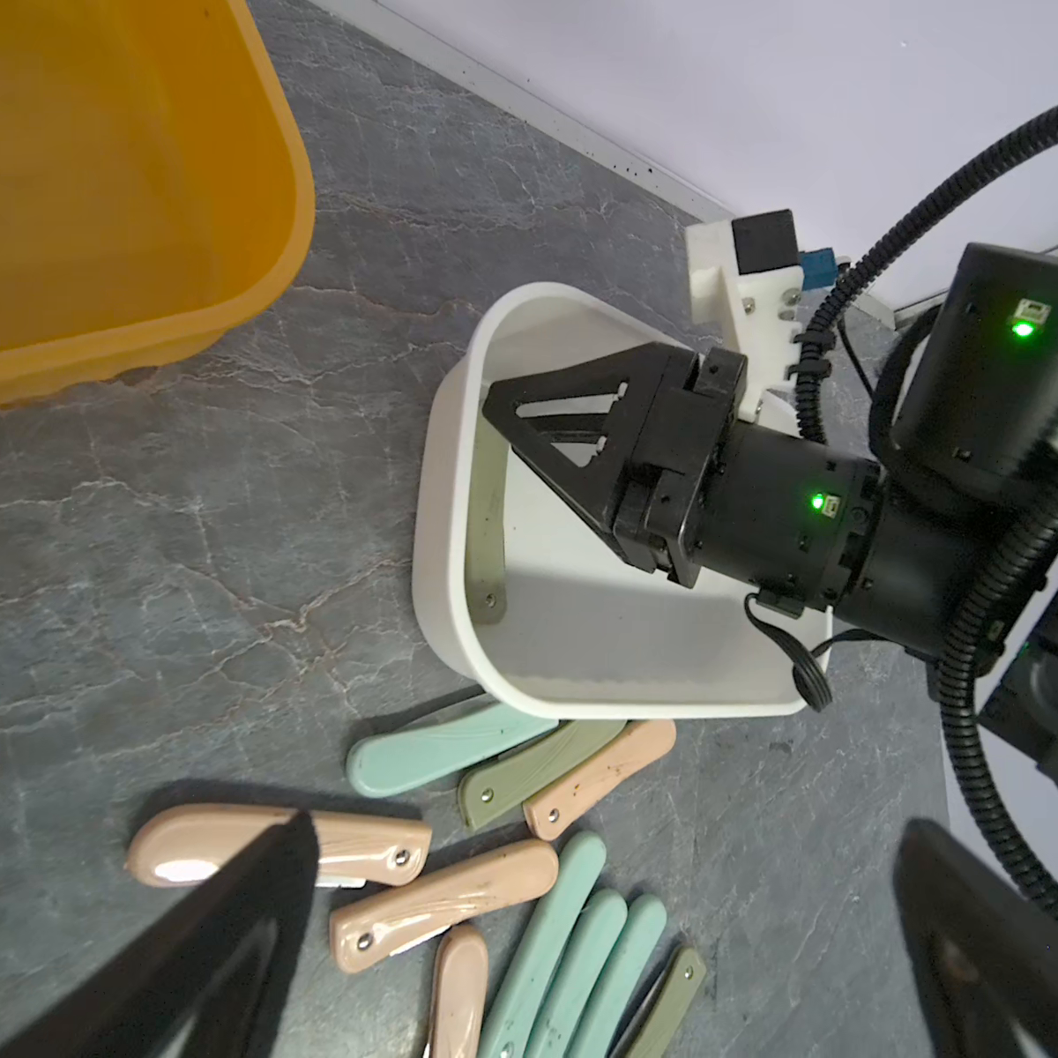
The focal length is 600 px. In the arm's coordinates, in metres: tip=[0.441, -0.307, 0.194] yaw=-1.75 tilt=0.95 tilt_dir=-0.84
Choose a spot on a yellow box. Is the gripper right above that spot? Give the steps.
Yellow box: pixel (8, 375)
Going straight down, the gripper lands at: (289, 750)
Error right in the picture ≈ -0.086 m
Error up in the picture ≈ 0.089 m
Picture right, in the arm's axes = (cos(yaw), sin(yaw)) = (cos(-1.75), sin(-1.75)) = (-0.178, -0.984)
Picture up, in the arm's axes = (-sin(yaw), cos(yaw)) = (0.984, -0.178)
Move = error right * picture right + error up * picture up = -0.086 * (-0.178, -0.984) + 0.089 * (0.984, -0.178) = (0.103, 0.069) m
Target = tip + move = (0.441, -0.307) + (0.103, 0.069) = (0.544, -0.238) m
Length of the move = sqrt(0.103^2 + 0.069^2) = 0.124 m
Lined up (within 0.02 m)? 0.124 >= 0.02, so no
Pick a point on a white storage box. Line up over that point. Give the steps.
White storage box: pixel (433, 550)
Going straight down, the gripper lands at: (289, 750)
Error right in the picture ≈ 0.032 m
Error up in the picture ≈ 0.068 m
Picture right, in the arm's axes = (cos(yaw), sin(yaw)) = (cos(-1.75), sin(-1.75)) = (-0.178, -0.984)
Picture up, in the arm's axes = (-sin(yaw), cos(yaw)) = (0.984, -0.178)
Move = error right * picture right + error up * picture up = 0.032 * (-0.178, -0.984) + 0.068 * (0.984, -0.178) = (0.061, -0.044) m
Target = tip + move = (0.441, -0.307) + (0.061, -0.044) = (0.502, -0.351) m
Length of the move = sqrt(0.061^2 + (-0.044)^2) = 0.075 m
Lined up before moving (within 0.02 m)? 0.075 >= 0.02, so no
